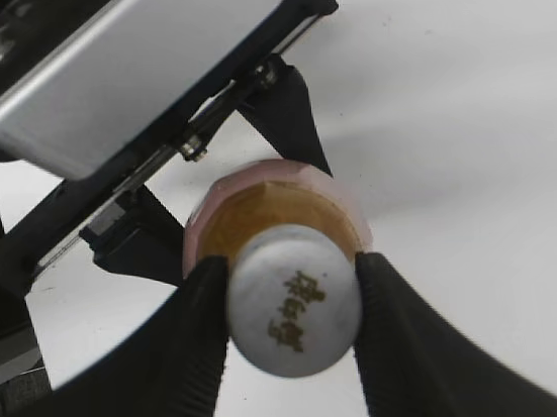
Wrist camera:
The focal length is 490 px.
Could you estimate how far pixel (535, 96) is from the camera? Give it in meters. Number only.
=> 0.323
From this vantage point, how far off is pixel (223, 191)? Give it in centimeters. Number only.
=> 15.9
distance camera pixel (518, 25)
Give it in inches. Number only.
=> 12.5
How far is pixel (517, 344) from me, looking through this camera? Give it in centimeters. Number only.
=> 34.4
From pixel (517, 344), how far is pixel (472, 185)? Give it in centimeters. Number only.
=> 11.6
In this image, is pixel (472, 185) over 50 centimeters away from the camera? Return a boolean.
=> False
